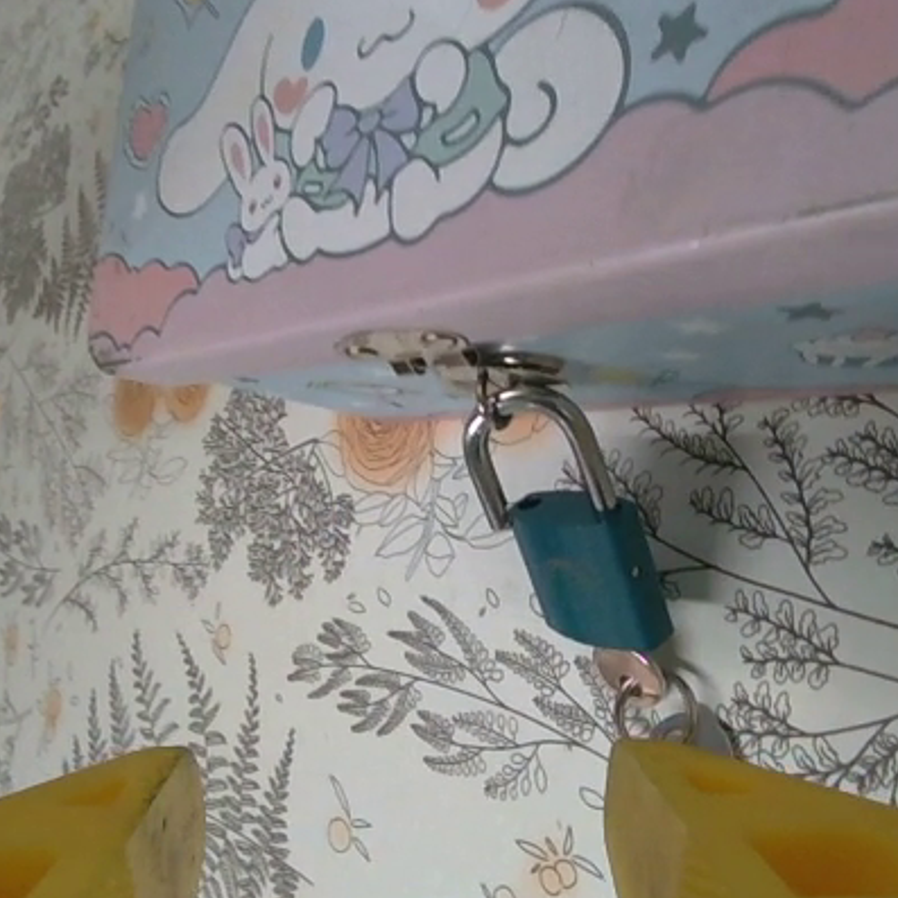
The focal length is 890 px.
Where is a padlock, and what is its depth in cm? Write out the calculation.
Position in the image: (584, 550)
Opposite edges: (495, 394), (636, 649)
Apparent span = √((636 − 495)² + (649 − 394)²) = 291 px
Actual span ≈ 4.7 cm
Depth = focal length × actual span / apparent span = 890 × 4.7 / 291 = 14.4 cm
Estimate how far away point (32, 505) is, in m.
0.397
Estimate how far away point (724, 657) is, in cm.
14.7
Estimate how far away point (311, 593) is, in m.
0.234
